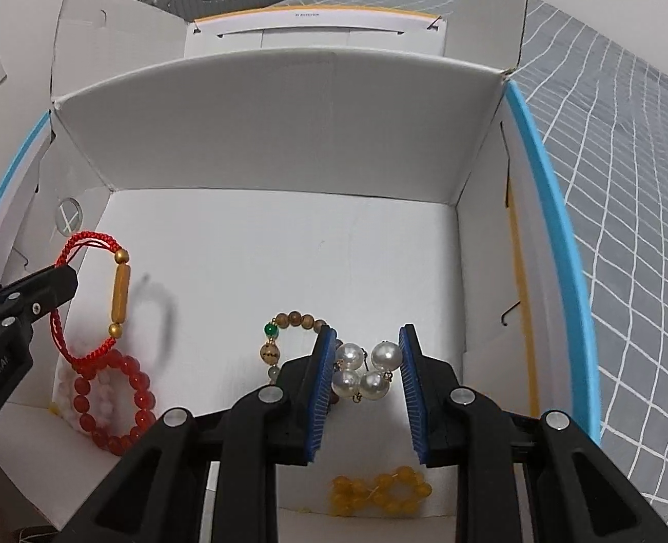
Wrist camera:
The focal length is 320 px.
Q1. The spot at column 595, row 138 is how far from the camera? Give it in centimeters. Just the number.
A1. 31.2

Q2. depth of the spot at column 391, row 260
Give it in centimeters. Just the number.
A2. 21.2

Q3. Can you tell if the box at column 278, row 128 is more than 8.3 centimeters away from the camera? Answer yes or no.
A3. Yes.

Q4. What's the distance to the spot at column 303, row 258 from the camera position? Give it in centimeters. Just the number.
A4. 21.6

